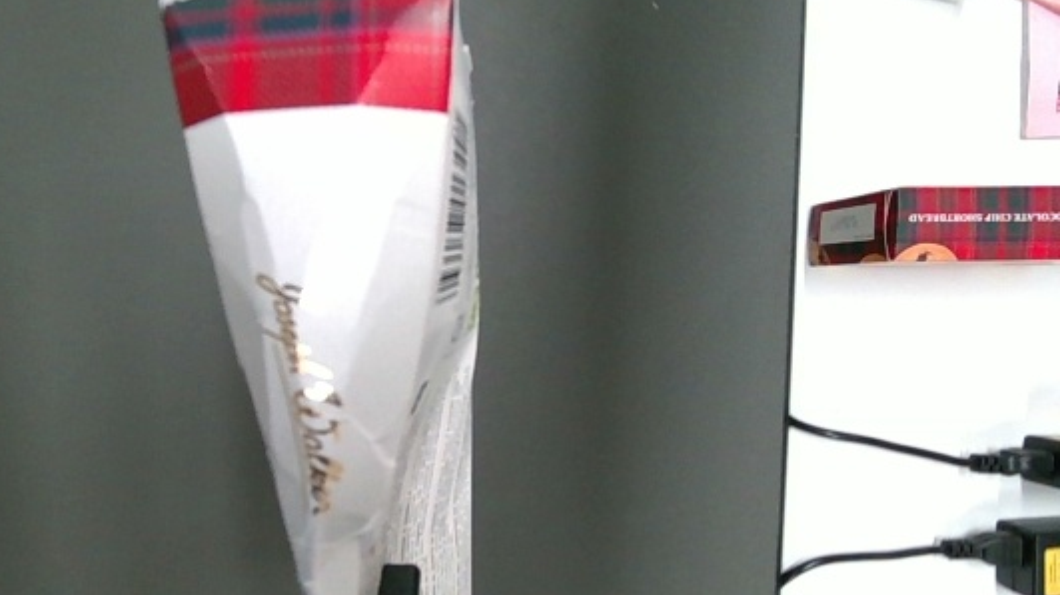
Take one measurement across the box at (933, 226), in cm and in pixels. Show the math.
True span ≈ 3.8 cm
Endpoints: (933, 187), (934, 259)
Span in pixels = sqrt((934 - 933)^2 + (259 - 187)^2) = 72 px
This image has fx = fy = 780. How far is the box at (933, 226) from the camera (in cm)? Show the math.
Depth = focal length * true span / span in pixels = 780 * 3.8 / 72 = 41.2 cm
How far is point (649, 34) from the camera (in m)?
0.467
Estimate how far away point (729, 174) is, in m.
0.475
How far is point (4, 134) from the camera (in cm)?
44.9
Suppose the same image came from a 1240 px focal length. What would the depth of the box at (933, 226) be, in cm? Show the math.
Depth = focal length * true span / span in pixels = 1240 * 3.8 / 72 = 65.4 cm
